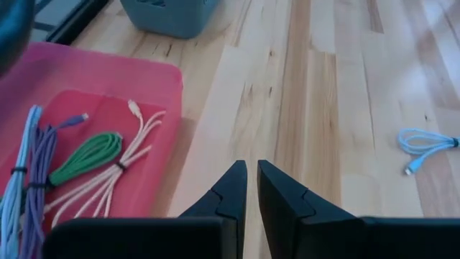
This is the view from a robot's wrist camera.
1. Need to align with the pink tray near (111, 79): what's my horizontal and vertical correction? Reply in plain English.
The move is 155 millimetres left and 20 millimetres up.
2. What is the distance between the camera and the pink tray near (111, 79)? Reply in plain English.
Estimated at 276 millimetres.
